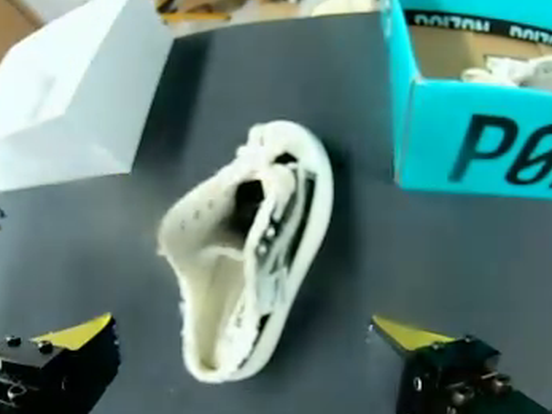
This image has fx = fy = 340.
Let me know the depth of the teal shoebox @ column 530, row 131. In centimeters, please.
Answer:
18.3 cm.
I'm curious how wide the shoe @ column 252, row 236 is. In centimeters, please.
Answer:
13.6 cm.
Depth to the shoe @ column 252, row 236, please. In centimeters, please.
Answer:
24.0 cm.
